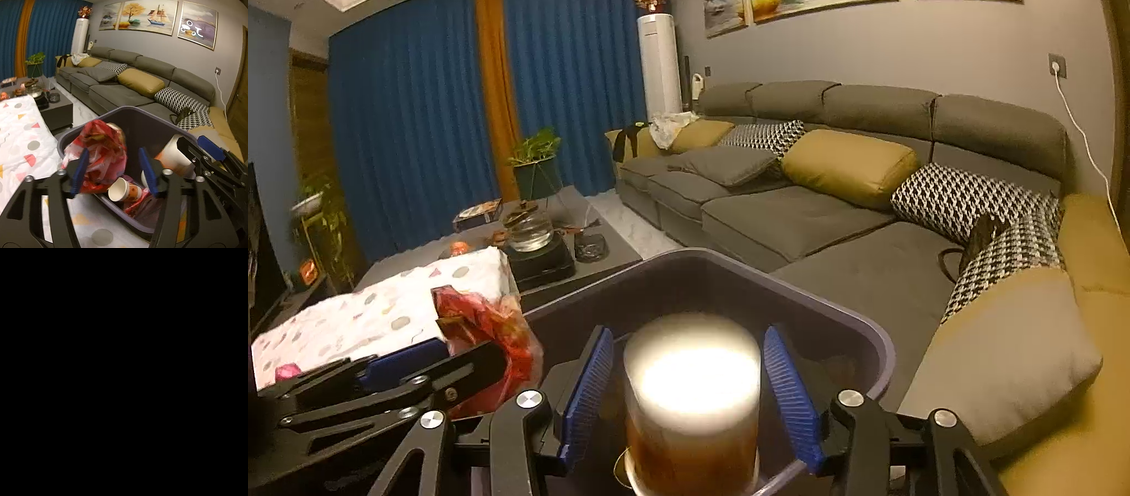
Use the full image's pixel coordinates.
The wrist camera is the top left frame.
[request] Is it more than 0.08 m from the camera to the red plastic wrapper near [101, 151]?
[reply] yep
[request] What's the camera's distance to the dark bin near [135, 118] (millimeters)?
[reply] The dark bin near [135, 118] appears at a camera distance of 321 mm.
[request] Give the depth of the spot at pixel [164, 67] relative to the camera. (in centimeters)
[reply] The z-distance from the camera to the spot at pixel [164, 67] is 143.9 cm.
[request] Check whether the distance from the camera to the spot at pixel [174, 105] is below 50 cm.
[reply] nope
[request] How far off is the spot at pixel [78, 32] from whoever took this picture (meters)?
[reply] The depth of the spot at pixel [78, 32] is 2.103 m.
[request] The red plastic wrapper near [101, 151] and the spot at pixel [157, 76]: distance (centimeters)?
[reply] The distance of the red plastic wrapper near [101, 151] from the spot at pixel [157, 76] is about 169.6 cm.
